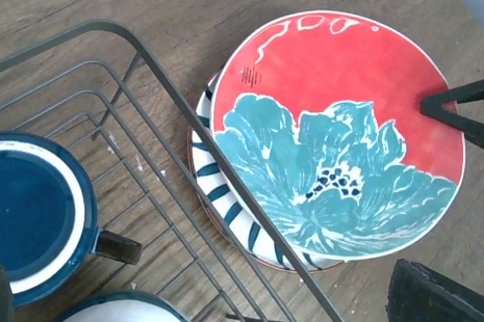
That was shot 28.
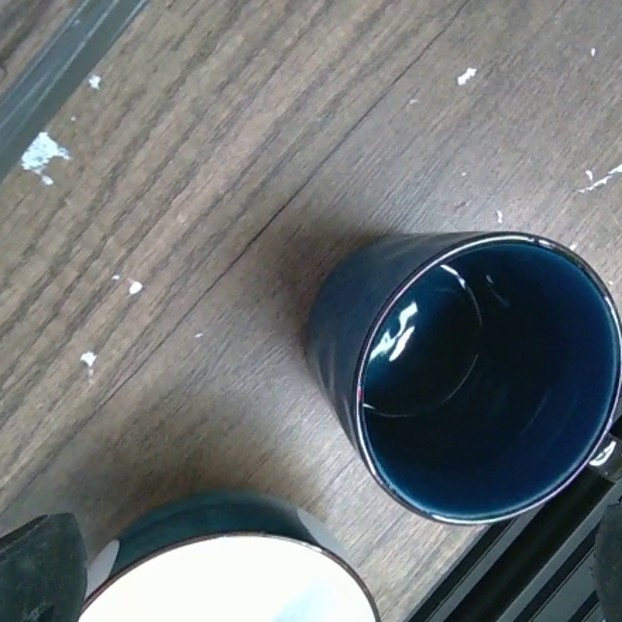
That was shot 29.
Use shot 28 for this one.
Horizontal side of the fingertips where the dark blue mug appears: left
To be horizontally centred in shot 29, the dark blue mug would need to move left.
